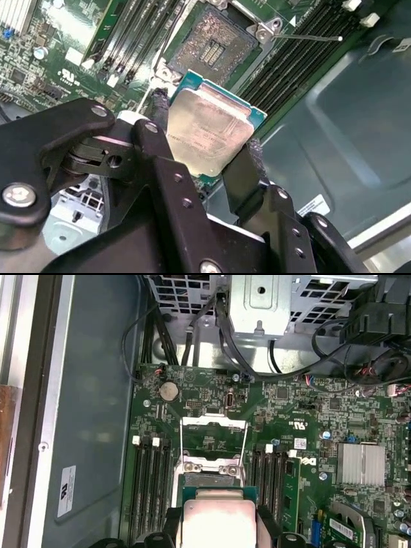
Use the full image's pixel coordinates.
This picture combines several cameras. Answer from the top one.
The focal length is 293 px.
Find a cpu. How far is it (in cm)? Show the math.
Location: (213, 126)
Opposite edges: (169, 108), (239, 150)
Span in the image = sqrt((239 - 169)^2 + (150 - 108)^2) = 82 px
Real span: about 4.2 cm
Distance = focal length * real span / span in the image = 293 * 4.2 / 82 = 15.0 cm
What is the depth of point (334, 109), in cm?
22.4
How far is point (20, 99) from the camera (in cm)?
27.2
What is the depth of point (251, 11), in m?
0.221
